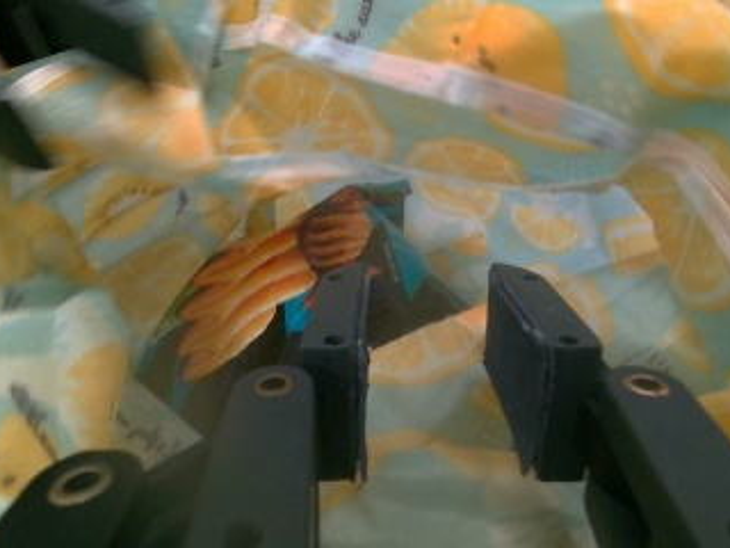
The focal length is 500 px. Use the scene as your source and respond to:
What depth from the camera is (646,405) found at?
0.205ft

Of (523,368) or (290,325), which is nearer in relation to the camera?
(523,368)

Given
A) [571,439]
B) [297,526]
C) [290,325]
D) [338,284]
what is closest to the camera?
[297,526]

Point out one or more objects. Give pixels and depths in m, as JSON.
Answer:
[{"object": "snack packet", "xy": [279, 284], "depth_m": 0.181}]

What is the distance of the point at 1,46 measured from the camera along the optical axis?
18.4cm

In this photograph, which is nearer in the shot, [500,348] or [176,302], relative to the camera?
[500,348]

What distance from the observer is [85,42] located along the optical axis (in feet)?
0.544

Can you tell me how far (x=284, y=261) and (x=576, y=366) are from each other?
0.133 meters

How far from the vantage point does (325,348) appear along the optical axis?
0.242 ft

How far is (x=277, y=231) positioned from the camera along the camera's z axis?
19.8 cm

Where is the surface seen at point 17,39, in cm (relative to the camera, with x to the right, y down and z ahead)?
(-12.3, -8.3, 17.9)

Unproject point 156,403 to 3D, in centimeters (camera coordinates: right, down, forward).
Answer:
(-6.8, 4.2, 16.5)

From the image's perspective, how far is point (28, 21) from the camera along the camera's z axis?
17.6 cm

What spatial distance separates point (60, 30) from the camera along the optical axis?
169mm

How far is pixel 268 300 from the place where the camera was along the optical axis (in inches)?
7.01

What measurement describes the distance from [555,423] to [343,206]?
14.2 cm

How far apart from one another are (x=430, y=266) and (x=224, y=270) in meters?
0.078
